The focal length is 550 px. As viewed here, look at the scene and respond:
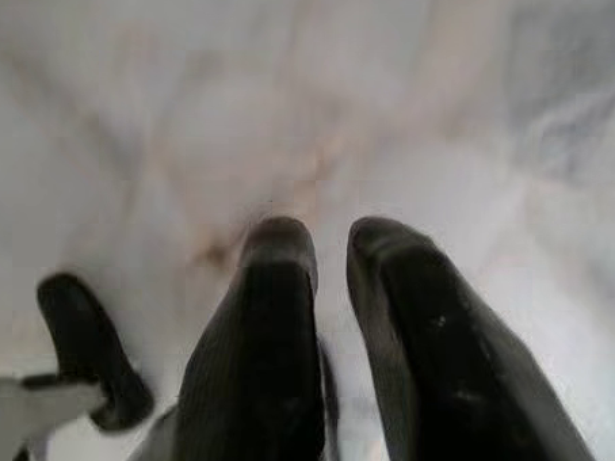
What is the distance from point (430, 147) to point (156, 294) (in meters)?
0.36

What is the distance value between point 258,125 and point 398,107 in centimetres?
16.6

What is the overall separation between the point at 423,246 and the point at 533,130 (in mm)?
611

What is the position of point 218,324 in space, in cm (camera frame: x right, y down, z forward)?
(-1.1, 1.2, 7.0)

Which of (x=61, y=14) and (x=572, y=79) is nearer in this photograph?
(x=572, y=79)

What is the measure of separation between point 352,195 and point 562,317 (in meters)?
0.27

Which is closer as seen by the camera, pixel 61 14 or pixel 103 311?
pixel 103 311

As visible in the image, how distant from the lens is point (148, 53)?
26.23 inches

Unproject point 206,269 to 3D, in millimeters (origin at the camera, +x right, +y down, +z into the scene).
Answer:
(-118, 45, 637)

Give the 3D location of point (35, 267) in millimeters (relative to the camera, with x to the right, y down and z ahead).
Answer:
(-332, 46, 651)

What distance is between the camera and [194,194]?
642 mm

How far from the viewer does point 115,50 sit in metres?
0.68

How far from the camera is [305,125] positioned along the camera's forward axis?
0.64 metres

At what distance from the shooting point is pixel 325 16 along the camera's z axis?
646mm

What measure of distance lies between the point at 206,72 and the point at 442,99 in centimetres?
28.2

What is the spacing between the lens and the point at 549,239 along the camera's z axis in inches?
24.71

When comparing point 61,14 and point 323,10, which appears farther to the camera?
point 61,14

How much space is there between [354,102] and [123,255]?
0.33 meters

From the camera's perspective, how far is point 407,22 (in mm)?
642

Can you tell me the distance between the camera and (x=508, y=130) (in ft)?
2.07

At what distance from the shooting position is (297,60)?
2.113 ft
